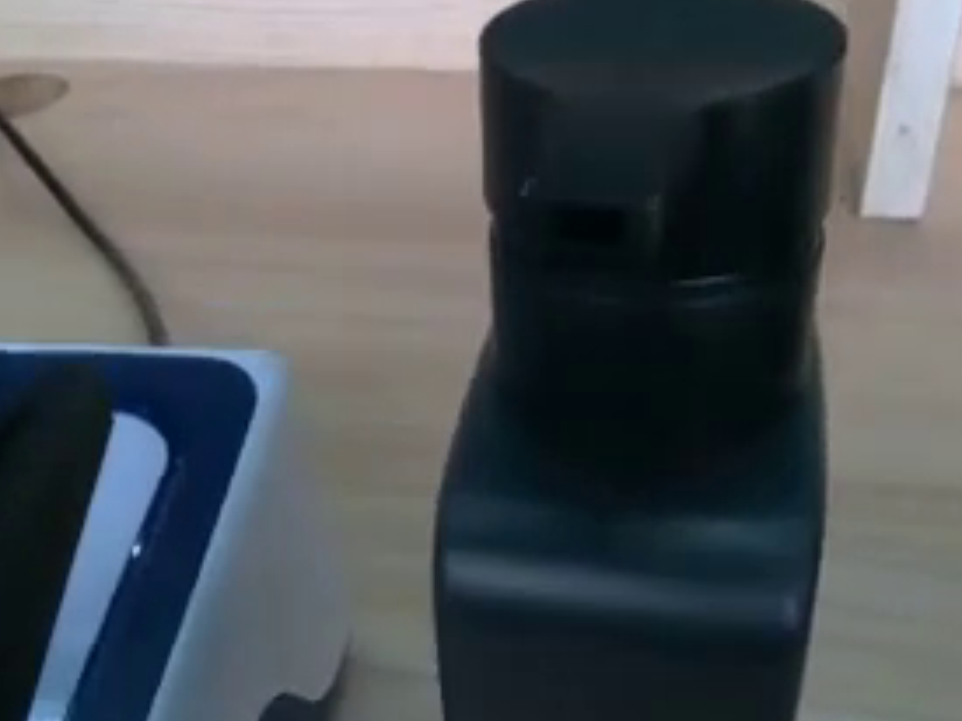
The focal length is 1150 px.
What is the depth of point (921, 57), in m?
0.308
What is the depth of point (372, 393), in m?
0.285
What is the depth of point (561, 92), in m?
0.087
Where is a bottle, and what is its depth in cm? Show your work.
Position in the image: (631, 628)
Edges: (444, 485), (825, 502)
Span in the image = √((825 − 444)² + (502 − 485)²) = 381 px
True span ≈ 3.5 cm
Distance from the camera = focal length × true span ÷ span in the image = 1150 × 3.5 ÷ 381 = 10.6 cm
